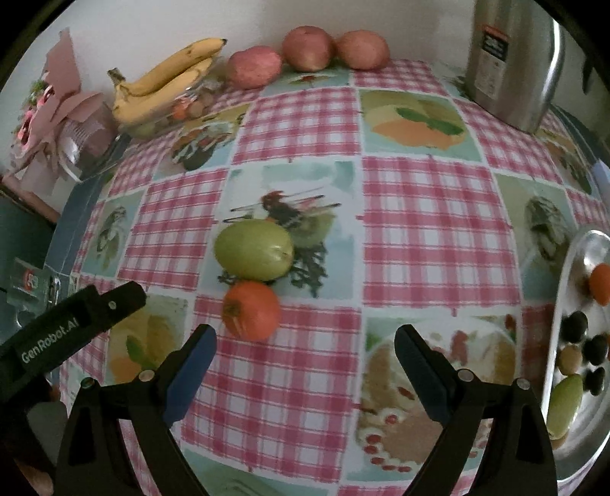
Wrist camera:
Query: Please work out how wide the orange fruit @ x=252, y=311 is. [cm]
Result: Somewhere near 3.4 centimetres.
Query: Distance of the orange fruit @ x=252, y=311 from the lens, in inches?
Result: It's about 4.8 inches away.
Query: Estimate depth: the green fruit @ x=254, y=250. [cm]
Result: It's about 13.3 centimetres away.
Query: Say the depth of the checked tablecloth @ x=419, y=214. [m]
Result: It's about 0.151 metres away.
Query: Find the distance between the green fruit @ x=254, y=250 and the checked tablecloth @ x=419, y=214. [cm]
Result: Best guess: 11.7 centimetres.
